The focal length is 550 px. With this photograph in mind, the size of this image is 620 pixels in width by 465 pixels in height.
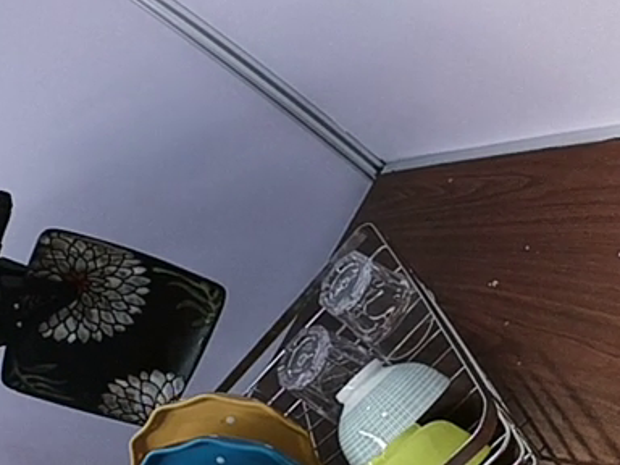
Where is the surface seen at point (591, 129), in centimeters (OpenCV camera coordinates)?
(29.8, -11.3, 52.4)

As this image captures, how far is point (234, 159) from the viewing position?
84.8 centimetres

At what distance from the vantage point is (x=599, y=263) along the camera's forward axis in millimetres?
423

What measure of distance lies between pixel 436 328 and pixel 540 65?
288mm

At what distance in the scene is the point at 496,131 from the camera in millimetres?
661

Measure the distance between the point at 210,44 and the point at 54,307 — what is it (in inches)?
20.03

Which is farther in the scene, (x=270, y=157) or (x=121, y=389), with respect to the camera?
(x=270, y=157)

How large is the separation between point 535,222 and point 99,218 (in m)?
0.58

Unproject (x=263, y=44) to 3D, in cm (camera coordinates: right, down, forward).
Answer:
(-6.7, -28.2, 78.7)

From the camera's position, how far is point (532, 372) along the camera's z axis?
416mm

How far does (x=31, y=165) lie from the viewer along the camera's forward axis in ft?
2.34

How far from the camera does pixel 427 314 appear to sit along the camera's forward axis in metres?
0.52

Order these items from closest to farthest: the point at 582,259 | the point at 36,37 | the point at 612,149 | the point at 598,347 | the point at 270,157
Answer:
the point at 598,347
the point at 582,259
the point at 612,149
the point at 36,37
the point at 270,157

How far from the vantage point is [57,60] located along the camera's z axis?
2.400 ft

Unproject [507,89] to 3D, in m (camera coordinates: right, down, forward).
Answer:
(0.221, -0.162, 0.576)

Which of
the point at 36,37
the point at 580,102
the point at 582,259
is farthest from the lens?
the point at 36,37

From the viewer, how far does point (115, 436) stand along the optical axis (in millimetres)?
749

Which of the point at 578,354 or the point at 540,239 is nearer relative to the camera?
the point at 578,354

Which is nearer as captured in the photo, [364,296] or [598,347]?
[598,347]

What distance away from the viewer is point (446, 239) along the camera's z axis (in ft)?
2.05

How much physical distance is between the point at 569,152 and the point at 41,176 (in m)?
0.68

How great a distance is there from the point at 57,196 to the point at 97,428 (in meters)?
0.35

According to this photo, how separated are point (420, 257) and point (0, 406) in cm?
62.1
